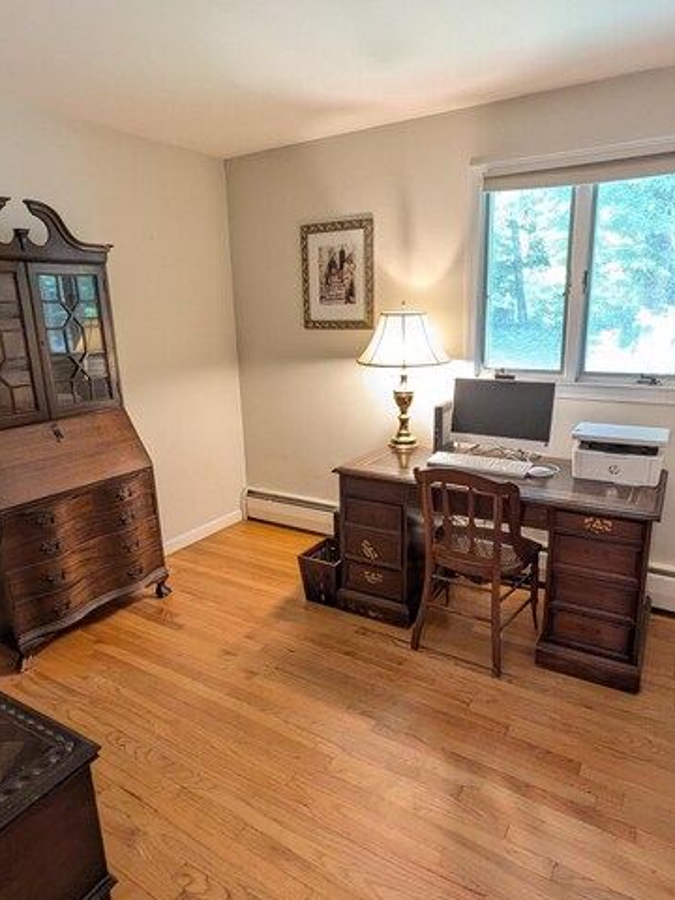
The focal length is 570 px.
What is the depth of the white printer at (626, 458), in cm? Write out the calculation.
Endpoints: (571, 451), (663, 458)
Real span ~ 36.0 cm
Apparent span = sqrt((663 - 571)**2 + (458 - 451)**2) = 92 px
Depth = focal length * real span / apparent span = 570 * 36.0 / 92 = 223.0 cm
